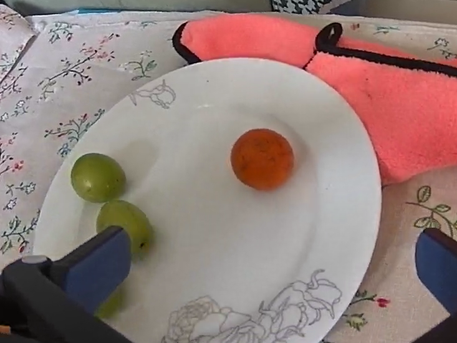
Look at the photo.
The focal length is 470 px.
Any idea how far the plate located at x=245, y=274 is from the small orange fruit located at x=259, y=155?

2.3 inches

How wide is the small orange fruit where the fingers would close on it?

1.2 inches

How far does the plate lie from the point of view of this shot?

8.5 inches

